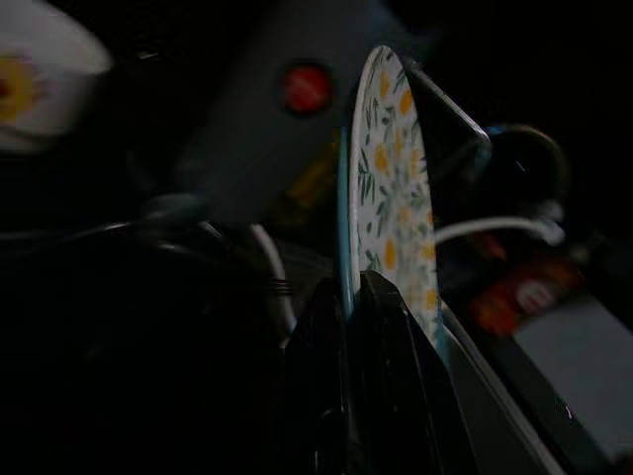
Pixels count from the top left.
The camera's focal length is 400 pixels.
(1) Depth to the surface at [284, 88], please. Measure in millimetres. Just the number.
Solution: 293
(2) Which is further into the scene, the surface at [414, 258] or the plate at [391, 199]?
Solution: surface at [414, 258]
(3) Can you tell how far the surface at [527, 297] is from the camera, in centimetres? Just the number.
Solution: 71.6
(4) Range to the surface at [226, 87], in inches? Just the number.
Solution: 12.4
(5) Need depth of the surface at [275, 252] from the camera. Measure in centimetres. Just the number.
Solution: 42.3
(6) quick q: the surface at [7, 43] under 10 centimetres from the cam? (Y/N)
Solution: N
